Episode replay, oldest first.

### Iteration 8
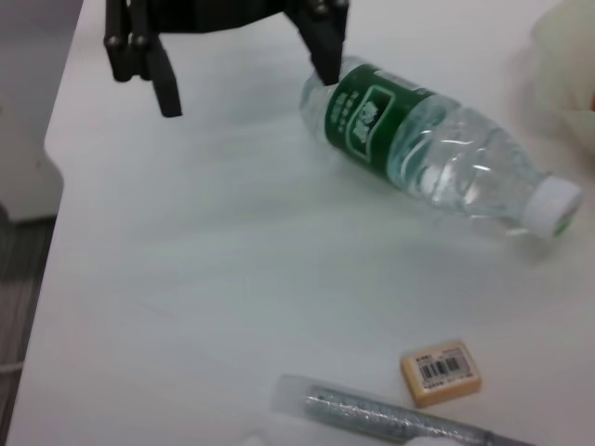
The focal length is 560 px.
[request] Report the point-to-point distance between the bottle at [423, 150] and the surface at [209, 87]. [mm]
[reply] 216 millimeters
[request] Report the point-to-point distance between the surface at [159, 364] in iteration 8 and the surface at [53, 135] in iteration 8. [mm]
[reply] 235 millimeters

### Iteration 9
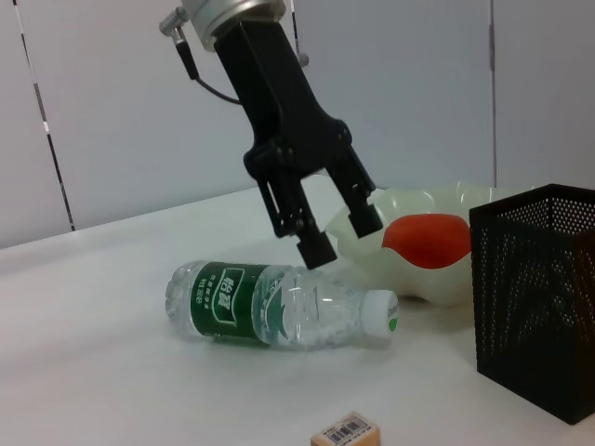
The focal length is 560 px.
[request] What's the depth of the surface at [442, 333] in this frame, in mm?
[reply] 415 millimeters

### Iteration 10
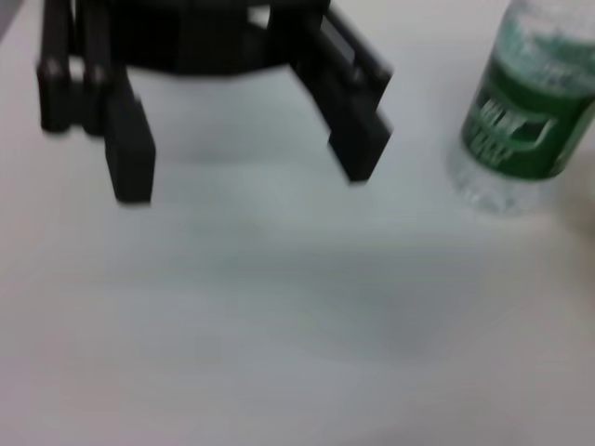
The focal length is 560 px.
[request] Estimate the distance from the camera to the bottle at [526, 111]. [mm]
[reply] 266 millimeters
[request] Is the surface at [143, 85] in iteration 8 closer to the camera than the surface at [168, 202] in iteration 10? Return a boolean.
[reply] False
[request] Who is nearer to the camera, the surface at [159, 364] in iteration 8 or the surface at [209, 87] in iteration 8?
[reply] The surface at [159, 364] in iteration 8
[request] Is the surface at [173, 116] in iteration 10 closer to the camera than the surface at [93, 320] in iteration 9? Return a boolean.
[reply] True
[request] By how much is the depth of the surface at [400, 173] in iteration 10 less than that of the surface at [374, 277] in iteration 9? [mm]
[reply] 131 millimeters
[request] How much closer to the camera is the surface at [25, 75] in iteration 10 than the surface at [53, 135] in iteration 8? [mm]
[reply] 79 millimeters
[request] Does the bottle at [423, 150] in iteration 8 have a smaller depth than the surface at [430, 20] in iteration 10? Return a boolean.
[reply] True
